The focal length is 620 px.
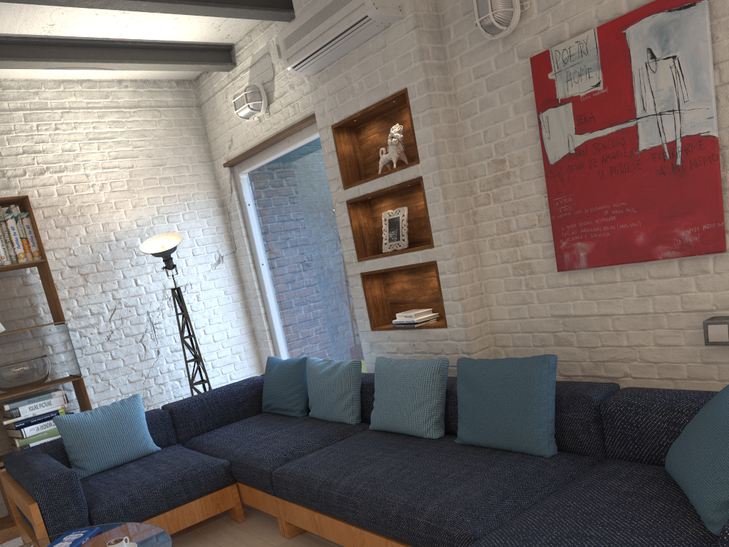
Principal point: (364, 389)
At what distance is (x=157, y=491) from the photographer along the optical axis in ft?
11.0

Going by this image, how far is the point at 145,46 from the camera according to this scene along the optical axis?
4226mm

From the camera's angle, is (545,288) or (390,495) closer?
(390,495)

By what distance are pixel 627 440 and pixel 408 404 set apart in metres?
1.09

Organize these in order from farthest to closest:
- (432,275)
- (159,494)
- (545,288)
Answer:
(432,275) → (159,494) → (545,288)

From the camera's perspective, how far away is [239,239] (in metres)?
5.33

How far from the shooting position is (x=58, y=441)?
3798 mm

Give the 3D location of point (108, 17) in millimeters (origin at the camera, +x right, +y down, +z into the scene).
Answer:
(-1544, -2242, 3744)

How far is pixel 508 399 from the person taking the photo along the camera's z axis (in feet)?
8.68

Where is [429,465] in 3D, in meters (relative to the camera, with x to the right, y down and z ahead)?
(0.28, 0.33, 2.71)

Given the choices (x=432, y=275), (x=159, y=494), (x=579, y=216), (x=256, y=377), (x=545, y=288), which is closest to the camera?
(x=579, y=216)

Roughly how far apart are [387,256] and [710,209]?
5.75ft

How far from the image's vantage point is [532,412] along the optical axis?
2.57m

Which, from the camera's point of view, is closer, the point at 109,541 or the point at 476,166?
the point at 109,541

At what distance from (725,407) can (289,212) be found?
3605 mm

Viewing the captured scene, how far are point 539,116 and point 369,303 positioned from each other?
60.0 inches

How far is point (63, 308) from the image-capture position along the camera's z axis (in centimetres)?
465

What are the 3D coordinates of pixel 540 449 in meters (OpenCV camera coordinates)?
(0.73, 0.25, 2.56)

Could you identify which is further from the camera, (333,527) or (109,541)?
(333,527)

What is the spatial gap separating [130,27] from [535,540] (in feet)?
13.0

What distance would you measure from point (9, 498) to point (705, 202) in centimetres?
399

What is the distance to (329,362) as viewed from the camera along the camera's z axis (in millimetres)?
3912

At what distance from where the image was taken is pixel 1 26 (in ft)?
11.8
